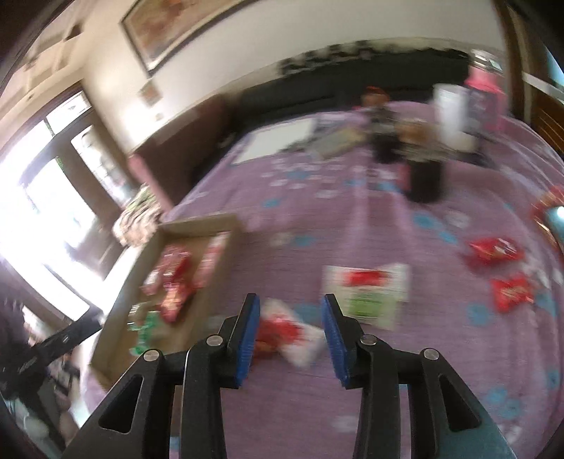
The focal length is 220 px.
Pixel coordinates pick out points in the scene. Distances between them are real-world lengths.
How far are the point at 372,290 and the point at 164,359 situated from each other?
0.540ft

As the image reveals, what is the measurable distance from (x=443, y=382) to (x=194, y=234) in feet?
1.21

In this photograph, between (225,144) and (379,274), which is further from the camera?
(225,144)

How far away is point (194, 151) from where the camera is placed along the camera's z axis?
1320 millimetres

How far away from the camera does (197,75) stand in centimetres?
140.7

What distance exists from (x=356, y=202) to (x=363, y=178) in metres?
0.06

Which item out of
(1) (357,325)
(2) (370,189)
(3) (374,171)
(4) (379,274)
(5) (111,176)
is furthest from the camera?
(5) (111,176)

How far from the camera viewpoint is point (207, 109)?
4.442 feet

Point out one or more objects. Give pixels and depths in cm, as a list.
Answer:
- white container (451, 113): 22.3 cm
- box (212, 282): 23.1 cm

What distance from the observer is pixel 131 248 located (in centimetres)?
225.2

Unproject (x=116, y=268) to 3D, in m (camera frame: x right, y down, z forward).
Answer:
(-2.198, 0.329, 2.140)

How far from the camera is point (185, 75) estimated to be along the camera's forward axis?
1416mm

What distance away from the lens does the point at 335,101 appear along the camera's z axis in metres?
1.12

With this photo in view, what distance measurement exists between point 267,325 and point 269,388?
0.199 feet

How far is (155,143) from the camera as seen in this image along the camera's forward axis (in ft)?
3.48

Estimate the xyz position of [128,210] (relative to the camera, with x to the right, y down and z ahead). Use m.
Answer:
(-1.874, -0.380, 2.039)

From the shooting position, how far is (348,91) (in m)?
1.04

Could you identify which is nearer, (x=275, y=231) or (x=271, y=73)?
(x=275, y=231)
